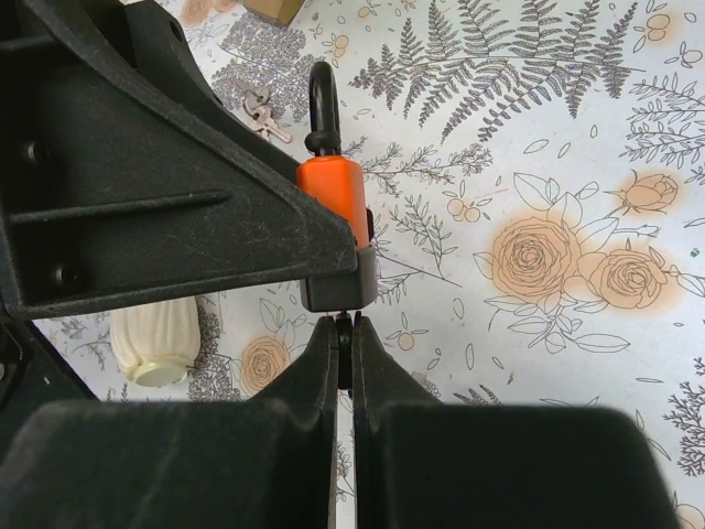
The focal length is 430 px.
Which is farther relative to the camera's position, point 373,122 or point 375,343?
point 373,122

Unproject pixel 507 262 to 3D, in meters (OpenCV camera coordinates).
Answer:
(0.077, -0.003, 0.214)

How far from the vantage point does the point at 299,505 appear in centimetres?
5.0

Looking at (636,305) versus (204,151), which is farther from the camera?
(636,305)

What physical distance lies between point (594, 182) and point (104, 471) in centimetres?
22.2

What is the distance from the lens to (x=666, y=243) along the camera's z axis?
0.602 ft

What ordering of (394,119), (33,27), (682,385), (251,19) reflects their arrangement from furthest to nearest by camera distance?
(251,19) > (394,119) > (682,385) > (33,27)

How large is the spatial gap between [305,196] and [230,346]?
0.208m

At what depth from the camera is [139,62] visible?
0.158m

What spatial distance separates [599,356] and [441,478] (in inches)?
7.43

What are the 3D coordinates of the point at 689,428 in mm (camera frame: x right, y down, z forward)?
(133, 63, 169)

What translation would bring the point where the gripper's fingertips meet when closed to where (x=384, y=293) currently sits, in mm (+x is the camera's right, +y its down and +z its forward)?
(19, -5, 94)

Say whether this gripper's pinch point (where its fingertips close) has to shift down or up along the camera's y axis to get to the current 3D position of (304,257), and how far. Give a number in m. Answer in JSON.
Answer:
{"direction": "up", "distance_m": 0.022}

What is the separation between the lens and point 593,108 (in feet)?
0.682

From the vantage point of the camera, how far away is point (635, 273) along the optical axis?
0.614 ft

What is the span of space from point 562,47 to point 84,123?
222mm

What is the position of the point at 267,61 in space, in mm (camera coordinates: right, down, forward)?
(-65, -157, 325)

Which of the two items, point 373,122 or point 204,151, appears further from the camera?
point 373,122

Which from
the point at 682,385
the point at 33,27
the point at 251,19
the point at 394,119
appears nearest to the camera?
the point at 33,27

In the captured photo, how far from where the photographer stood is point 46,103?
10.4 cm

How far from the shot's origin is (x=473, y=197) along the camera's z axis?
0.229 m

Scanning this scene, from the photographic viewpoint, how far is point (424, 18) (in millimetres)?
264

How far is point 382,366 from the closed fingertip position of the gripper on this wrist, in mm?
53

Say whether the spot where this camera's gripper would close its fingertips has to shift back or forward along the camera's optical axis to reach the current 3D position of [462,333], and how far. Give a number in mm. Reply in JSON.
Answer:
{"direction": "forward", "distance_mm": 70}

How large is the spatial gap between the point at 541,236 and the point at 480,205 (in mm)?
35

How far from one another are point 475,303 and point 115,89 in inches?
6.94

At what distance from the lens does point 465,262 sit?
0.736ft
